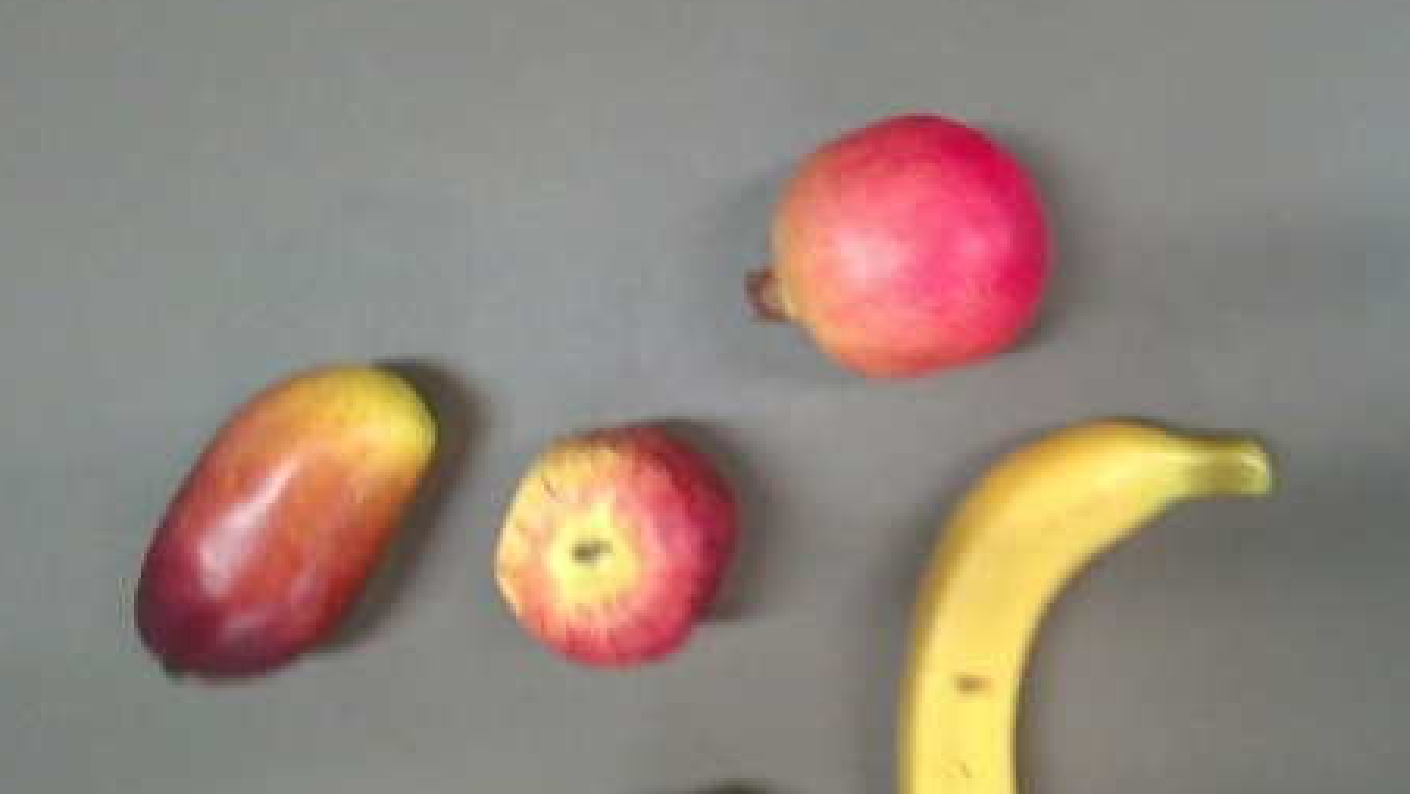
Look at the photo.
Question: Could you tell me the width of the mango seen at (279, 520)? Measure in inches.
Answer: 2.4 inches.

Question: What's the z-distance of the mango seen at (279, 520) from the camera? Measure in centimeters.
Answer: 36.7 centimeters.

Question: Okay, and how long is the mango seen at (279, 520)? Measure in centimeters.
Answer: 11.7 centimeters.

